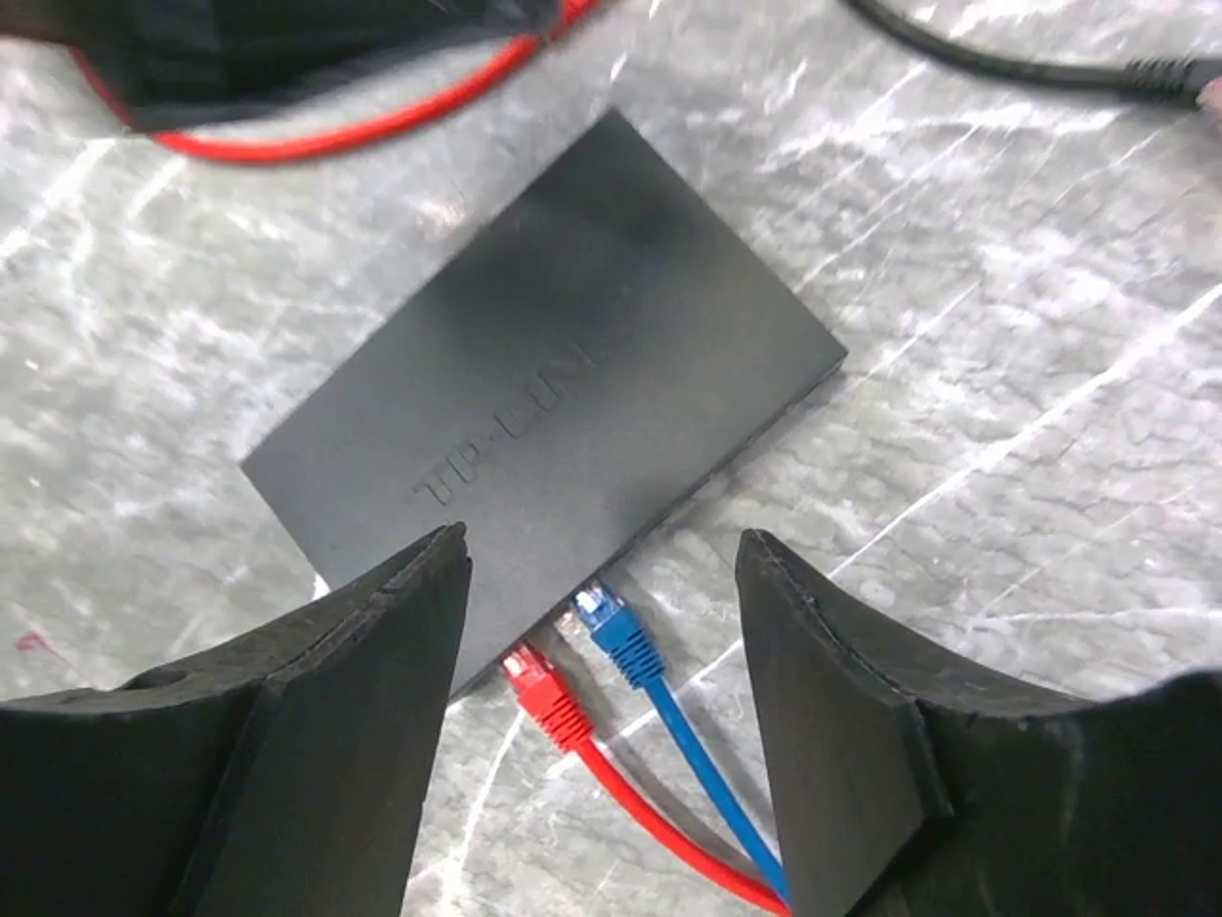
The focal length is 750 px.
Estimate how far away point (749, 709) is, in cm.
22.5
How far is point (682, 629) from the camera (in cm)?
23.0
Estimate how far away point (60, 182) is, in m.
0.284
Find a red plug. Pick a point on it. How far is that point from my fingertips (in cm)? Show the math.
Where the fingertips would meet: at (598, 548), depth ≈ 14.9 cm
Red plug: at (545, 696), depth ≈ 22.1 cm
Ahead = object depth - fingertip depth = 22.1 - 14.9 = 7.2 cm
Right of the fingertips ≈ -1.8 cm
Down from the fingertips ≈ 5.3 cm
Straight-line distance = √(ahead² + right² + down²) = √(7.2² + (-1.8)² + 5.3²) = 9.1 cm
